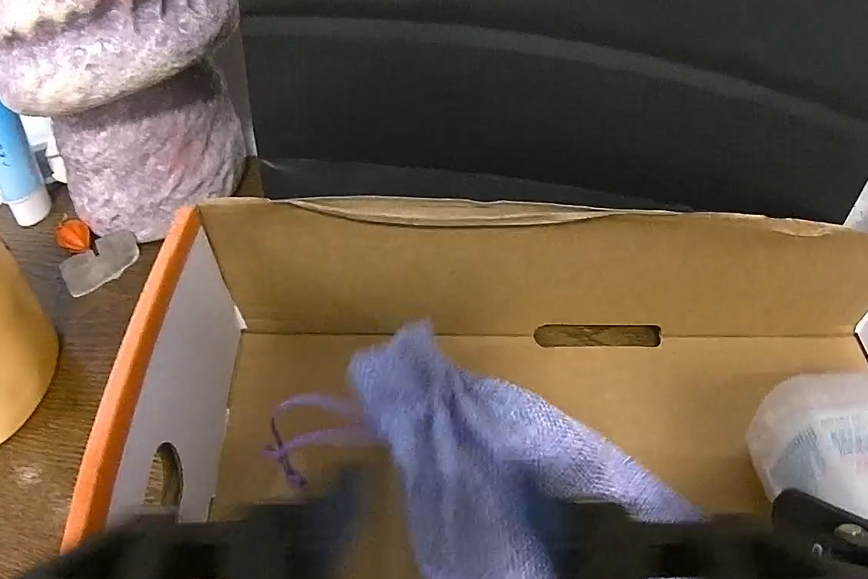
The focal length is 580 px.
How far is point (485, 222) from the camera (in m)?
0.201
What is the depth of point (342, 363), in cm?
23.6
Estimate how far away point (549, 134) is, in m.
0.201
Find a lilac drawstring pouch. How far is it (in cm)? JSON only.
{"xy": [483, 577], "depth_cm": 16.9}
